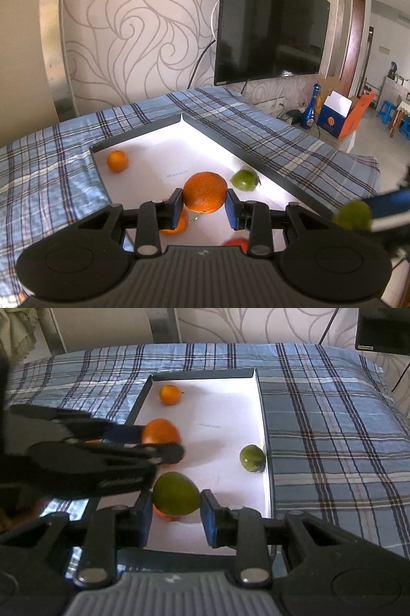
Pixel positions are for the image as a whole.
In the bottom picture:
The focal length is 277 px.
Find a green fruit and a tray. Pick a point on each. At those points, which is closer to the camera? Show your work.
Green fruit: at (177, 493), depth ≈ 14.2 cm
Tray: at (226, 408), depth ≈ 41.1 cm
Depths: 14.2 < 41.1
Closer to the camera: green fruit
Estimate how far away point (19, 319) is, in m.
0.653
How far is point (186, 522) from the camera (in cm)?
27.0
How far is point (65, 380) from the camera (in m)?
0.587
